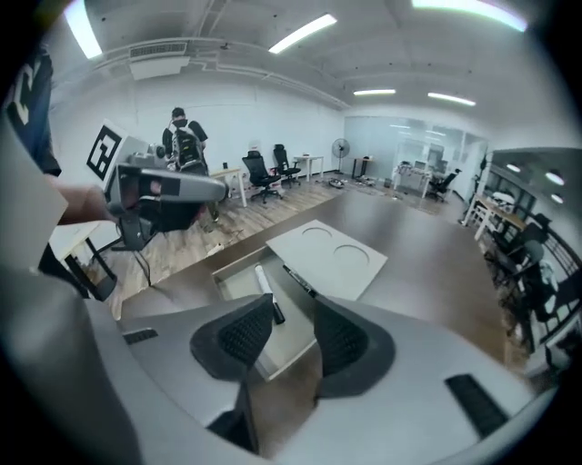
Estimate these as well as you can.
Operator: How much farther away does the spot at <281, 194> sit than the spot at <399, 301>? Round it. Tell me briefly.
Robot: About 2.9 m further away.
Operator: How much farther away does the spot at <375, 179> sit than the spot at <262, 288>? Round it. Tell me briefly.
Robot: About 4.1 m further away.
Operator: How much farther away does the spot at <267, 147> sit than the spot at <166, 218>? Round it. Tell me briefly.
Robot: About 3.1 m further away.
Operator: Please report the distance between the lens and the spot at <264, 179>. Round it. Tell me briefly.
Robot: 2.6 m or so.
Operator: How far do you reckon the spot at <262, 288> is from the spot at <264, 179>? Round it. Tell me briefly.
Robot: It's about 2.6 m.
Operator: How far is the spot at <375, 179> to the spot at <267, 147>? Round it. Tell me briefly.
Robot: It's about 3.8 m.
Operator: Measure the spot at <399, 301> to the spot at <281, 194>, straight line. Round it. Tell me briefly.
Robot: About 3.1 m, straight-line.
